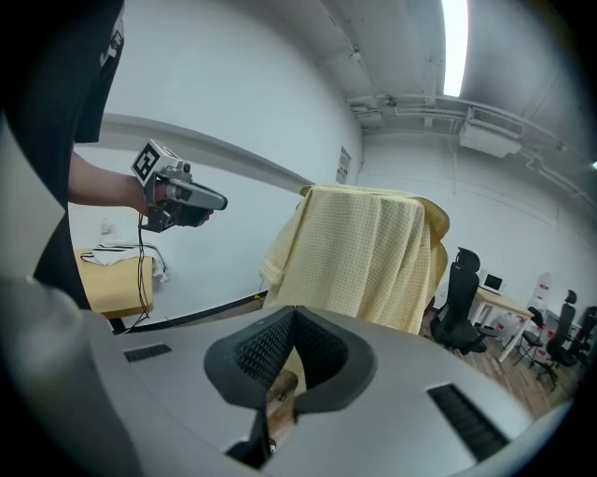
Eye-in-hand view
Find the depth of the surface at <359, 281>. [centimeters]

I'd say 24.8 cm.

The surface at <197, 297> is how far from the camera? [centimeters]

About 105.1 cm from the camera.

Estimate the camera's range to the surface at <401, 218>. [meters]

Maybe 0.225 m.

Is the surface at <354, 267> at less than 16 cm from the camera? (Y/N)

N

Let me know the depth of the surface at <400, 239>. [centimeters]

It's 22.4 cm away.

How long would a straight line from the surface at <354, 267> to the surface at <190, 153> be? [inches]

roughly 46.2 in

